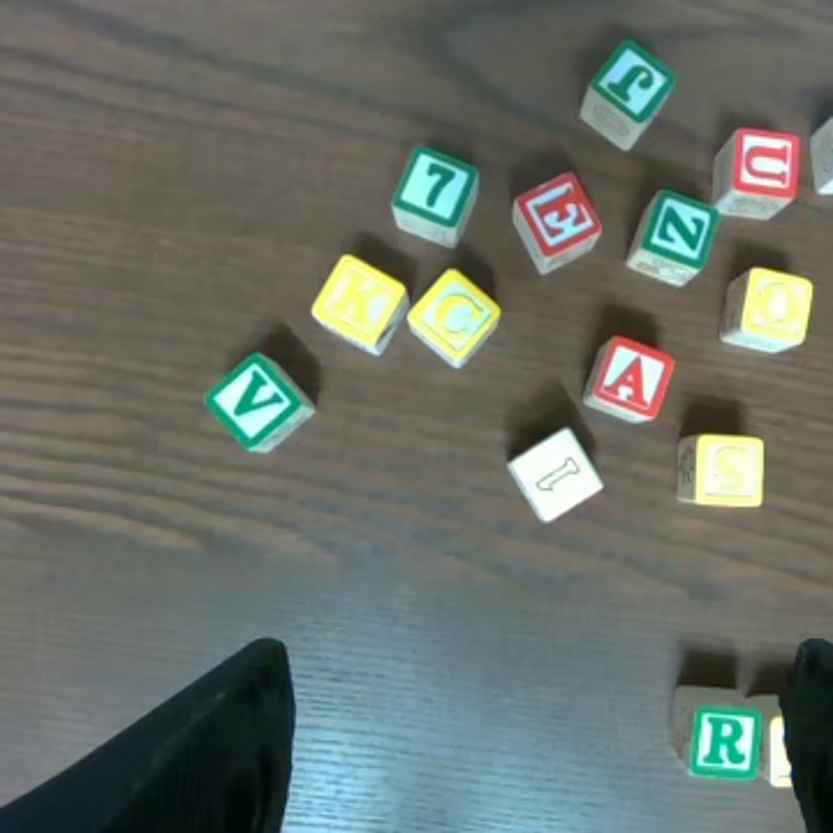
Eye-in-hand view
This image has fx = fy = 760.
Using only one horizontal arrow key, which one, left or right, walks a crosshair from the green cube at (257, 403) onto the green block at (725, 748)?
Right.

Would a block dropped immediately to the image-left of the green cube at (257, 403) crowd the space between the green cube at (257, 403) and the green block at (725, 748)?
No.

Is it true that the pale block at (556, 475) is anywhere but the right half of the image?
No.

